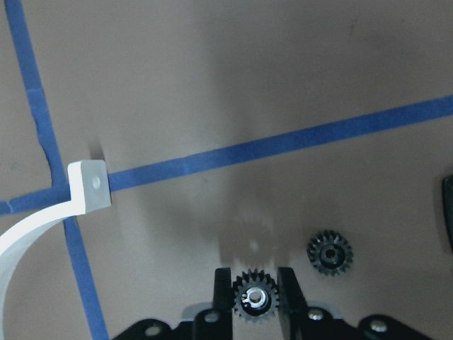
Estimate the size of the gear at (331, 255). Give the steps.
Physical span ≈ 2.4 cm
Opposite edges: (313, 237), (345, 269)
Span in the image = √((345 - 313)² + (269 - 237)²) = 45 px
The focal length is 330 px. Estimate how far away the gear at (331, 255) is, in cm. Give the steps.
Distance = focal length · physical span / span in the image = 330 · 2.4 / 45 = 17.6 cm
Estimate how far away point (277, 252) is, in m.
0.177
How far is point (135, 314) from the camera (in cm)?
18.4
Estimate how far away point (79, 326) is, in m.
0.187
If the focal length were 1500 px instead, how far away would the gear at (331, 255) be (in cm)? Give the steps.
Distance = focal length · physical span / span in the image = 1500 · 2.4 / 45 = 80.0 cm
